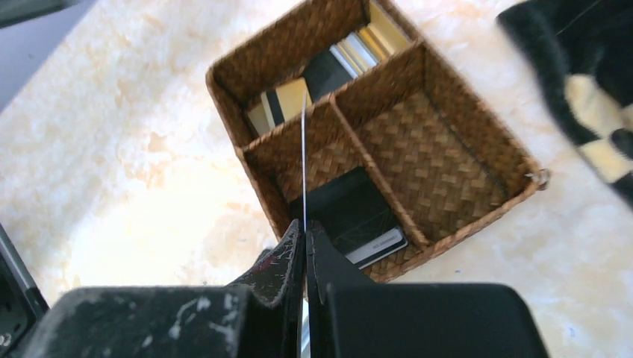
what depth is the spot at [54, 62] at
54.4 centimeters
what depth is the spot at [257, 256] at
34.2 centimeters
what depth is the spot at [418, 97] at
33.8 centimeters
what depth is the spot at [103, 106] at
47.7 centimeters
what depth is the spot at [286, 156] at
32.9 centimeters
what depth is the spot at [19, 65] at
55.6 centimeters
